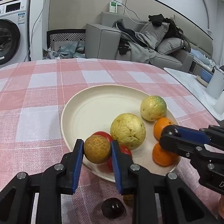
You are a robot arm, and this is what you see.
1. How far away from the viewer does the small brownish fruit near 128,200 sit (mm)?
Estimated at 107 millimetres.
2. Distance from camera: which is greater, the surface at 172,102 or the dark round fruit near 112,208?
The surface at 172,102 is the farther one.
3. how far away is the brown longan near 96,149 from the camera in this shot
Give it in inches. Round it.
That's 4 inches.
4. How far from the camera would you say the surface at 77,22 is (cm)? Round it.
It's about 131 centimetres away.
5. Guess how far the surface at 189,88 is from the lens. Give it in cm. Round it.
69 centimetres or so.
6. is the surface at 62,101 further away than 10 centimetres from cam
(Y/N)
Y
